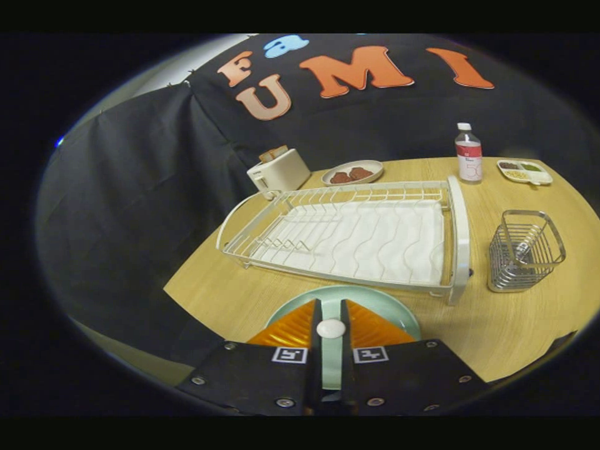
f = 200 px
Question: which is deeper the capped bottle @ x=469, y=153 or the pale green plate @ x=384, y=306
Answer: The capped bottle

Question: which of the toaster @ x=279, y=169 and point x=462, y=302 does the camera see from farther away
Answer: The toaster @ x=279, y=169

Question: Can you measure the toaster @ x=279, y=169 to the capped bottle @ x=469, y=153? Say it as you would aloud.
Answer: Twenty-one inches

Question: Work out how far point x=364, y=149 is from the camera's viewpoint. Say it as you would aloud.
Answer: Twenty-eight inches

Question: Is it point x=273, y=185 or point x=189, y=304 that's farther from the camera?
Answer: Point x=273, y=185

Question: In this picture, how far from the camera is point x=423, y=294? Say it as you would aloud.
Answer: Nine inches

